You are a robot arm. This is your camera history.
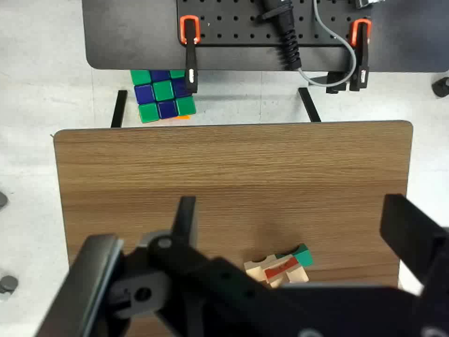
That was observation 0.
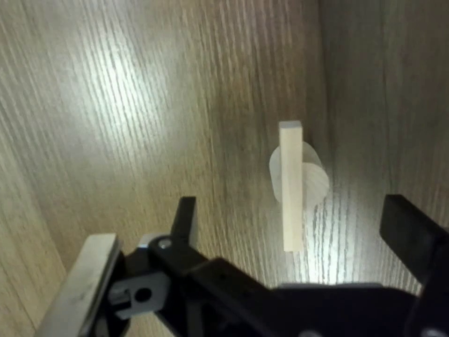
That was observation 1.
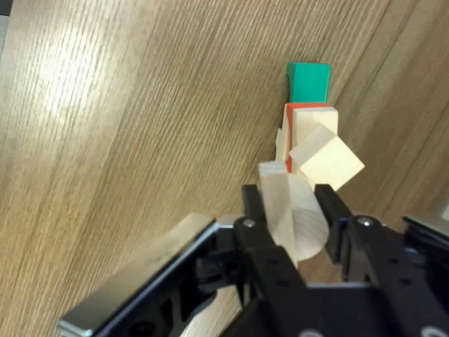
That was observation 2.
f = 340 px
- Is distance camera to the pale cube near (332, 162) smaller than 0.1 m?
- No.
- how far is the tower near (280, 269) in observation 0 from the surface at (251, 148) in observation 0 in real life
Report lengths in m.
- 0.226 m.
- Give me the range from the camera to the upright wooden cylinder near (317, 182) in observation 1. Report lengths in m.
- 0.187 m.
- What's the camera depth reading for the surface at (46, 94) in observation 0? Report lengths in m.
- 1.277 m.
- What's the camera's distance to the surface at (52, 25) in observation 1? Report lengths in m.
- 0.182 m.
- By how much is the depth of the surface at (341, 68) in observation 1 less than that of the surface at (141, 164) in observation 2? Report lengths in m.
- 0.149 m.
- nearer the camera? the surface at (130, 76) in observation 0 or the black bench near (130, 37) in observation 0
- The black bench near (130, 37) in observation 0.
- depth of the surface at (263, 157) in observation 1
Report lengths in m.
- 0.210 m.
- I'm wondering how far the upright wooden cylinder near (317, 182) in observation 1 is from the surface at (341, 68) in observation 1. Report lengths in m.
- 0.063 m.
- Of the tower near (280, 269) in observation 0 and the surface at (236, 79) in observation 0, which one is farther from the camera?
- The surface at (236, 79) in observation 0.
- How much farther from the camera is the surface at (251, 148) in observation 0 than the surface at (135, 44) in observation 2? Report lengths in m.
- 0.305 m.
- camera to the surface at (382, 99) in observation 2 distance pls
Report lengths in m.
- 0.327 m.
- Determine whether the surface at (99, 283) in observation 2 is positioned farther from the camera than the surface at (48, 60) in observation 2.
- Yes.
